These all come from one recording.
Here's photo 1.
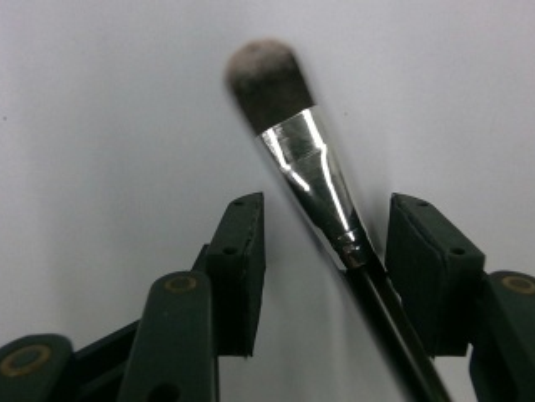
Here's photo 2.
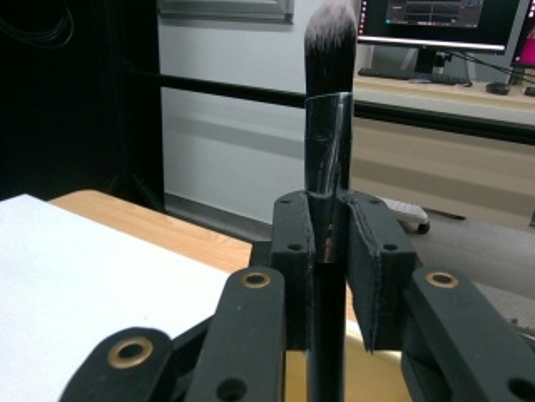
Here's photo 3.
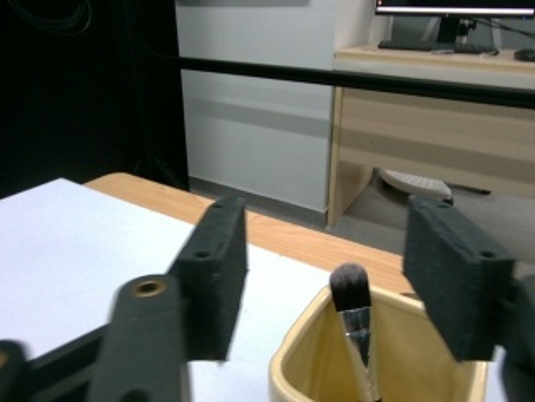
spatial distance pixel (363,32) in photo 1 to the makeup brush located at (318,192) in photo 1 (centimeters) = 4.9
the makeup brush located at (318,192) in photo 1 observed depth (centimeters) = 10.2
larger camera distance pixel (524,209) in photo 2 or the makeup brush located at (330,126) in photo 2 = pixel (524,209) in photo 2
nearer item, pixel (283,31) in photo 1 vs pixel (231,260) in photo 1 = pixel (231,260) in photo 1
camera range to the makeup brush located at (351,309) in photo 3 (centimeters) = 18.4
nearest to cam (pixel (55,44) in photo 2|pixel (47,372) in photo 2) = pixel (47,372) in photo 2
